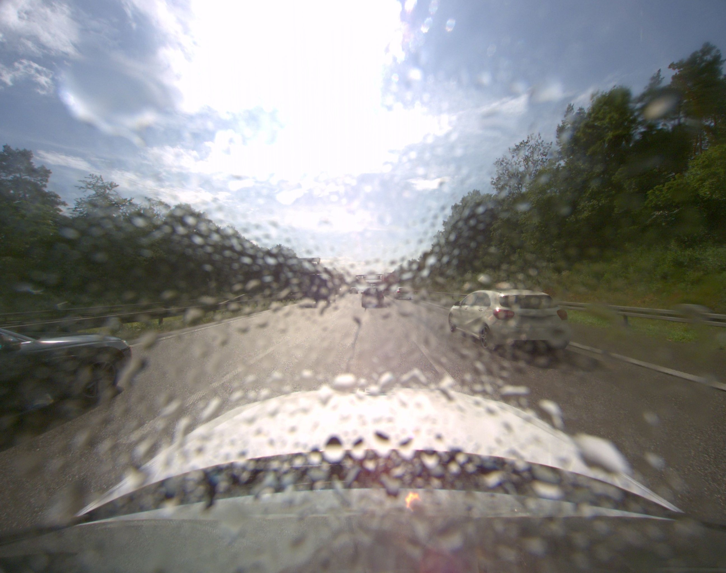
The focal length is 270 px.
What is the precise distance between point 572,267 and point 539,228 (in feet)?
17.1

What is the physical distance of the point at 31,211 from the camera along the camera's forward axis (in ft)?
101

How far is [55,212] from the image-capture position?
1480 inches

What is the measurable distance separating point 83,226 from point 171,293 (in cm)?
1382

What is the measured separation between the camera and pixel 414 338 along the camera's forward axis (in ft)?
25.8

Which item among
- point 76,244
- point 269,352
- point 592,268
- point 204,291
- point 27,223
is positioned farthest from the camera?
point 204,291

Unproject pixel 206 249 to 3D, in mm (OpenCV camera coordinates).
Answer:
(-31047, -6704, 52199)

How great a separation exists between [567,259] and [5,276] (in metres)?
51.7

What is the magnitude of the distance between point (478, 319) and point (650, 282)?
40.0 feet

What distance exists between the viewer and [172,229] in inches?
2012

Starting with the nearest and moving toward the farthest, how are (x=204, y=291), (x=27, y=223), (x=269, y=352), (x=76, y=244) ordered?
(x=269, y=352), (x=27, y=223), (x=76, y=244), (x=204, y=291)

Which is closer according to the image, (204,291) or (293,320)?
(293,320)

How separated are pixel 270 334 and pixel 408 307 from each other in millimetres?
12216

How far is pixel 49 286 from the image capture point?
28.9 meters

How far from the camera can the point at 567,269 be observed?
20.7 m

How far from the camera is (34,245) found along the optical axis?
116 ft

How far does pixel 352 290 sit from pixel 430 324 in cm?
5219

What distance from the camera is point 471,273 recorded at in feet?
125

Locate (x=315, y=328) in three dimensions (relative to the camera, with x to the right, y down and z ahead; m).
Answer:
(-2.02, 1.65, 10.51)

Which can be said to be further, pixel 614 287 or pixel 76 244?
pixel 76 244

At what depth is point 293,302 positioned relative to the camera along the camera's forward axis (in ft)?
84.1

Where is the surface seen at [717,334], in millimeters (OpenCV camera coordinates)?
(10624, 1481, 8264)

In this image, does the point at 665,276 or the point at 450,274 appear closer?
the point at 665,276
